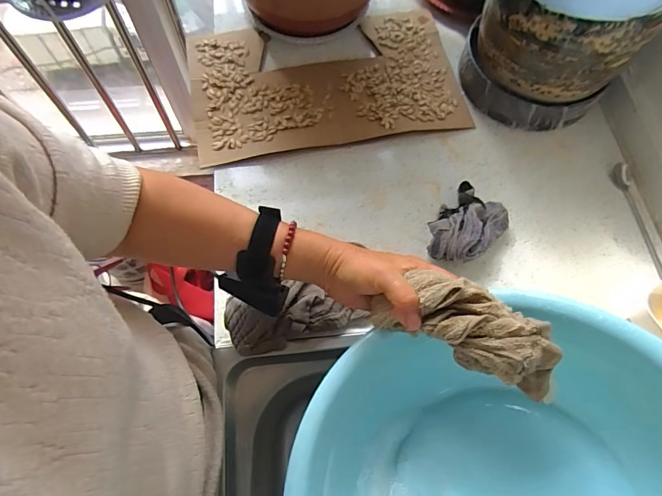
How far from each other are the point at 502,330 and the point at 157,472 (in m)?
0.277

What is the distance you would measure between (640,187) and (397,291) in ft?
1.505

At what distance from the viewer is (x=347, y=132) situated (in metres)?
0.599

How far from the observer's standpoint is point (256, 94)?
2.042 ft

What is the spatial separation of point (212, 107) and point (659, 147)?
2.050 ft

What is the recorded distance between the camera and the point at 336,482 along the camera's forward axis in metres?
0.391

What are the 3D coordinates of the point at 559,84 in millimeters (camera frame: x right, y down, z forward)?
(300, -215, 542)

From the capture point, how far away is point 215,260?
390mm

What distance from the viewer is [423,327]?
0.353m

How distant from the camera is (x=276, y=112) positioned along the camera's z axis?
2.005ft

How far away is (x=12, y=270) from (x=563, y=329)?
406 millimetres

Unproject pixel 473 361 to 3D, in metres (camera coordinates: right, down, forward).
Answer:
(0.125, 0.099, 0.362)

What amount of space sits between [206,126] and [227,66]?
0.116 meters

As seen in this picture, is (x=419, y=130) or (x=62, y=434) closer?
(x=62, y=434)

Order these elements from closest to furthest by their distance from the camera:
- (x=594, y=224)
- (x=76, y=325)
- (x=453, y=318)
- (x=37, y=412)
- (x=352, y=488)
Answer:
(x=37, y=412), (x=76, y=325), (x=453, y=318), (x=352, y=488), (x=594, y=224)

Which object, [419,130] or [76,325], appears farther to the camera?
[419,130]

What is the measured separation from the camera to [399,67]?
2.139 ft

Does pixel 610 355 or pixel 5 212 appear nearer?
pixel 5 212

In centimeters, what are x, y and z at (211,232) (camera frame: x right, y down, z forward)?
(-10.8, -1.4, 37.3)

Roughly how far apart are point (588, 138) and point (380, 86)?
322 millimetres

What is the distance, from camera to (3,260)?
0.198 m

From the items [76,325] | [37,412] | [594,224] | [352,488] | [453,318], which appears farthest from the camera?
[594,224]

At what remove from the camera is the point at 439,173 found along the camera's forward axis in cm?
59.0
